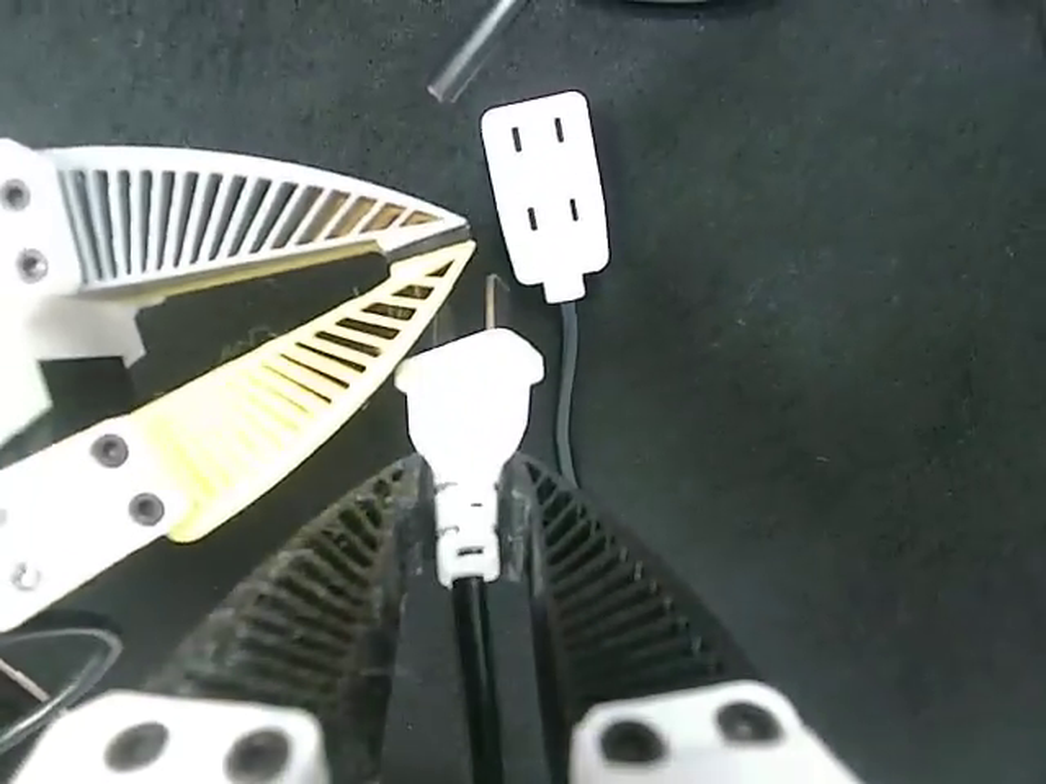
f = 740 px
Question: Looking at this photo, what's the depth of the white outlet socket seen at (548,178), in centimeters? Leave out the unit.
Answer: 20.5

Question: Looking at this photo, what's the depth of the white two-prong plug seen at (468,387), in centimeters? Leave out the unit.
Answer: 12.8

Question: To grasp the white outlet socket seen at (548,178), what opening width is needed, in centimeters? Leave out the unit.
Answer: 3.0

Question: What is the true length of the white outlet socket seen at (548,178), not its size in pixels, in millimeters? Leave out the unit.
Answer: 56

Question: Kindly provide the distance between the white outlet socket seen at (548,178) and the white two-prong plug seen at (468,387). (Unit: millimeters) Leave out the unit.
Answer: 97

